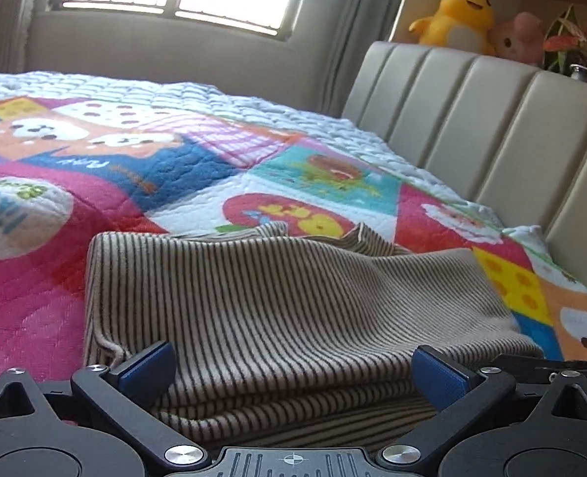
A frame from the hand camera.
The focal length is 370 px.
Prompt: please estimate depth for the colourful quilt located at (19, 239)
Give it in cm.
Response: 18.3 centimeters or so.

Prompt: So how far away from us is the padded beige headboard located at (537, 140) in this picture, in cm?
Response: Estimated at 55.3 centimeters.

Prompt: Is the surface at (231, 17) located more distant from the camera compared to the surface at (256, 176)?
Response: Yes

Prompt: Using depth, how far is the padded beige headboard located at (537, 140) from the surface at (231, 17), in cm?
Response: It's about 181.1 centimeters.

